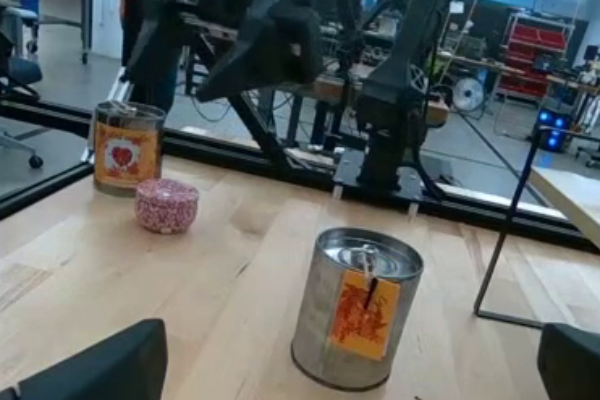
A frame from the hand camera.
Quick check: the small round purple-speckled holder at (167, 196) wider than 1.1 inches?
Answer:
Yes
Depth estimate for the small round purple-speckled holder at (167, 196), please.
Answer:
51.0 centimeters
